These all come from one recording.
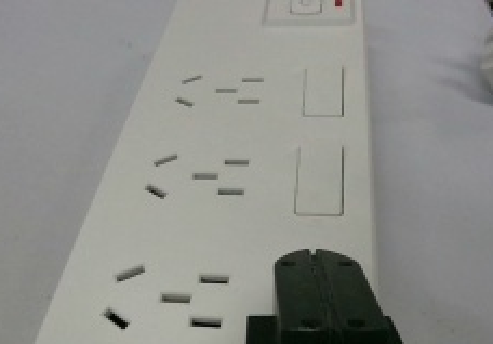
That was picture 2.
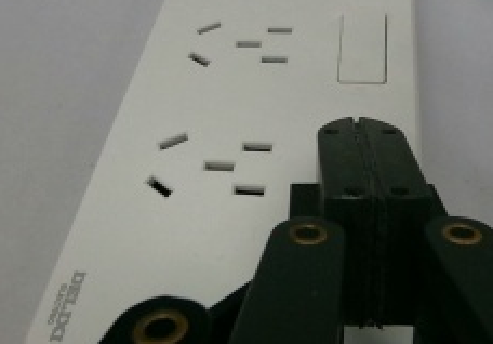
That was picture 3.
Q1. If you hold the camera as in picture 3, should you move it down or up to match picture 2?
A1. up

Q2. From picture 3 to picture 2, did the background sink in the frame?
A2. yes

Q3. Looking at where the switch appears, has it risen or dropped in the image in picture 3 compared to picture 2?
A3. risen

